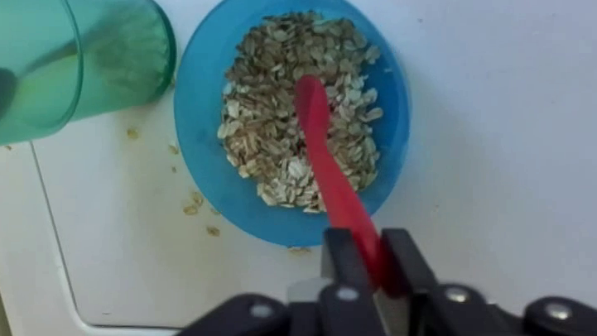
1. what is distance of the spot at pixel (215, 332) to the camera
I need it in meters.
I'd say 0.111 m.
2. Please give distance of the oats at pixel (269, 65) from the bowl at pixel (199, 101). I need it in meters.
It comes to 0.040 m.
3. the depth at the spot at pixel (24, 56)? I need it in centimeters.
Estimated at 24.9 cm.
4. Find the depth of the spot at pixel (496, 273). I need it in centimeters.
It's about 30.0 cm away.
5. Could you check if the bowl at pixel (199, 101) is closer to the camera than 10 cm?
No.
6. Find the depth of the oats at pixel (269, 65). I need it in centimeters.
30.8 cm, roughly.
